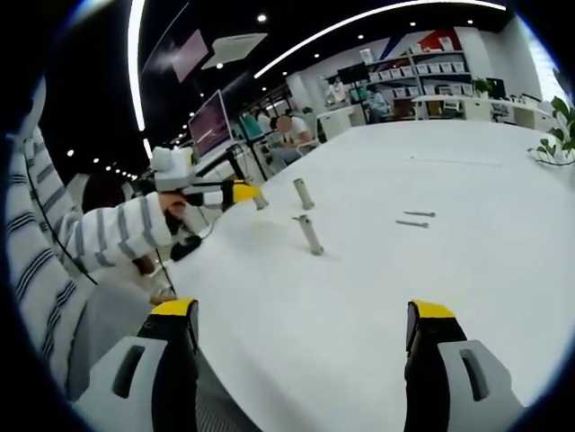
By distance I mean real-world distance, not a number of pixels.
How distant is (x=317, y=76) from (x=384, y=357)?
6309 mm

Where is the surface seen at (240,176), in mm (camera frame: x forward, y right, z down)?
(931, -288, -221)

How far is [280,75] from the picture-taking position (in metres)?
4.753

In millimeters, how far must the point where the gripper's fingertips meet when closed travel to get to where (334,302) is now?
86

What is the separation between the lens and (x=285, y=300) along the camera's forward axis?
224 mm

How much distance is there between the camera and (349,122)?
3.224 meters

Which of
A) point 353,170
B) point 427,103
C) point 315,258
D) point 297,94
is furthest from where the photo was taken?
point 297,94

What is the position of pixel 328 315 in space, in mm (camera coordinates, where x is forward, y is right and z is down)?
(185, 34, 102)

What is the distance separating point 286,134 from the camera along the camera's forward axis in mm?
2272

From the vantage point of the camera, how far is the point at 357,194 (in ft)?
1.215

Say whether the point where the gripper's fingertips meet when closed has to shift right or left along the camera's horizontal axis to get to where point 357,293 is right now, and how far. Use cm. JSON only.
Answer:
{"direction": "right", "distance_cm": 6.3}

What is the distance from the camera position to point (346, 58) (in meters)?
3.760

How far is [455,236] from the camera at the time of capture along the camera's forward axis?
7.32 inches

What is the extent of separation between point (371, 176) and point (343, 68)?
12.876 ft

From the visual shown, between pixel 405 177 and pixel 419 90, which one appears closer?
pixel 405 177

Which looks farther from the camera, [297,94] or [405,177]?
[297,94]

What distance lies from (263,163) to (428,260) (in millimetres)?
2261

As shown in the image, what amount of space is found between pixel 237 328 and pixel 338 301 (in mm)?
132

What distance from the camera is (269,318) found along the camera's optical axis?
8.19 inches

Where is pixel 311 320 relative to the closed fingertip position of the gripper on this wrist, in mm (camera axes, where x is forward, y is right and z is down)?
(62, 12, 48)

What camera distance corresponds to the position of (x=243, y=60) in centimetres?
313.6

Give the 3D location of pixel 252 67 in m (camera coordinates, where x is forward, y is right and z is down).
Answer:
(3.499, -1.101, -3.776)

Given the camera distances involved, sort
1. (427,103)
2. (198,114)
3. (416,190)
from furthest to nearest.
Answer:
(427,103), (198,114), (416,190)

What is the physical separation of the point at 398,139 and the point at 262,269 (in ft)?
2.038

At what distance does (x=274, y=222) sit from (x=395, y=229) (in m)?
0.246

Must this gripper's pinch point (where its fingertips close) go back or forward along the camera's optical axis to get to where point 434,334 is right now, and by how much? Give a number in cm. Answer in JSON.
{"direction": "back", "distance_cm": 6.6}
